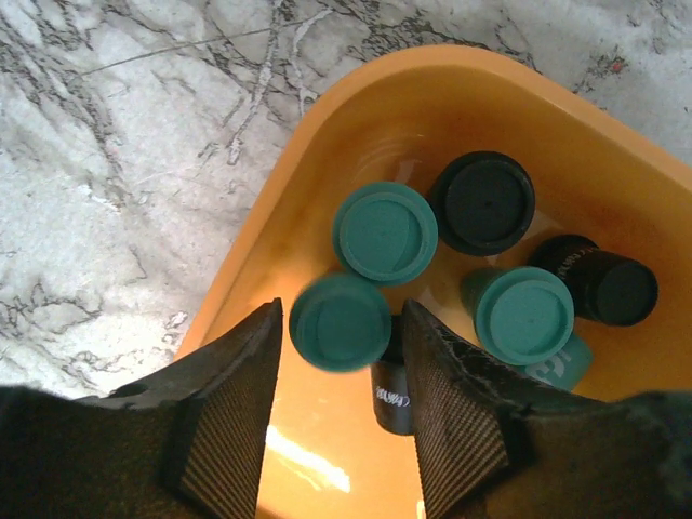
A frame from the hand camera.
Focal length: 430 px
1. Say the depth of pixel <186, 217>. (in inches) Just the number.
7.2
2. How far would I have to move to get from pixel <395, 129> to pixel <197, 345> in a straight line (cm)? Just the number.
10.1
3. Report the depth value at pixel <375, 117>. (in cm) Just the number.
14.1
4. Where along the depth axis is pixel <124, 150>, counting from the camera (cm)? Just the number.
17.9
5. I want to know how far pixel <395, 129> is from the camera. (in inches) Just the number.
6.1
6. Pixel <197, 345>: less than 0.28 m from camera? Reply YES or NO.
YES
